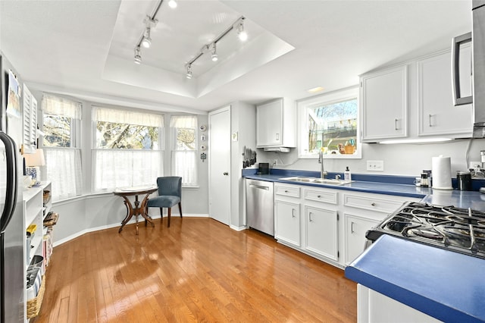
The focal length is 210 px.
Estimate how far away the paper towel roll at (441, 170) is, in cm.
203.5
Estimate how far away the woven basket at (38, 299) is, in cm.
156.5
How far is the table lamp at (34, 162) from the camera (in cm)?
237.9
